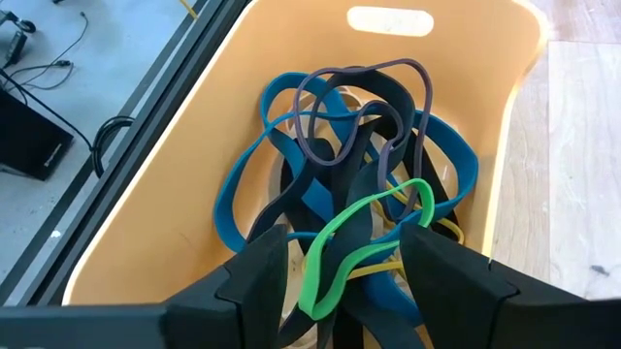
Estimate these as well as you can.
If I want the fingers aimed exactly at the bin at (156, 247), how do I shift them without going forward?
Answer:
8.0 centimetres left, 2.2 centimetres down
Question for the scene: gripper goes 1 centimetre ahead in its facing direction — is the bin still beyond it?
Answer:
yes
